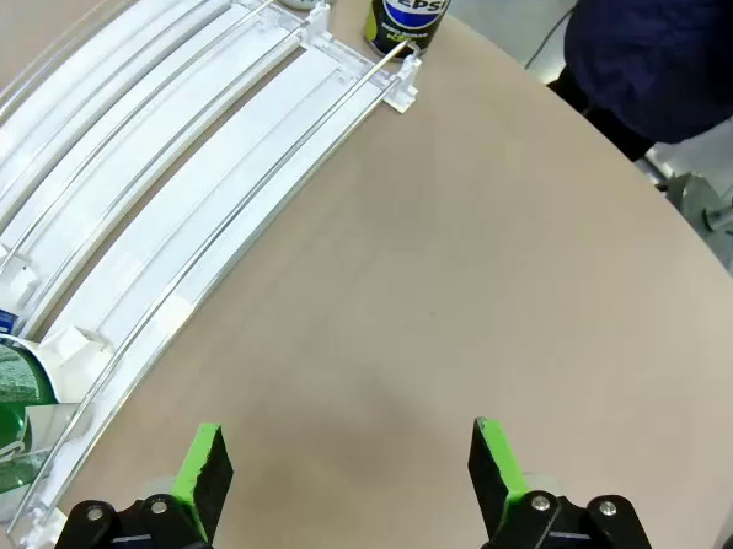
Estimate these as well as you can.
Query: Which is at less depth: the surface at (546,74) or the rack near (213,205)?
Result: It's the rack near (213,205).
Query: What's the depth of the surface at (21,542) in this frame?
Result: Somewhere near 180 mm.
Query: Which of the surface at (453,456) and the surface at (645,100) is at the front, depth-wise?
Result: Should be the surface at (453,456).
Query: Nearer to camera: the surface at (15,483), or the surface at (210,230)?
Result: The surface at (15,483) is nearer.
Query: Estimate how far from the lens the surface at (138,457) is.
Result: 213 mm, roughly.
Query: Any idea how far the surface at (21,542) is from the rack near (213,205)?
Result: It's about 255 mm.
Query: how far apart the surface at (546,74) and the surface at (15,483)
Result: Roughly 1868 mm.
